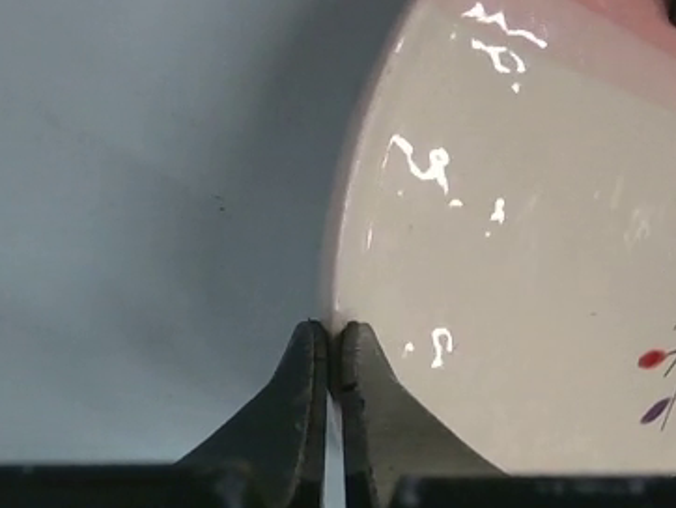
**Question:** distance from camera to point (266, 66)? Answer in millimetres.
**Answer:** 192 mm

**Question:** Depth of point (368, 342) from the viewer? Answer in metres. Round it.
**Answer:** 0.13 m

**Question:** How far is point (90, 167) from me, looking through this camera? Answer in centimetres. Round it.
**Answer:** 19 cm

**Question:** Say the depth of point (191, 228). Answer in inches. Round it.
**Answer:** 8 in

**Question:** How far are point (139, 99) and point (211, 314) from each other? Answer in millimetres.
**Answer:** 62 mm

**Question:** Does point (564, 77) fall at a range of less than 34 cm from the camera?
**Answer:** yes

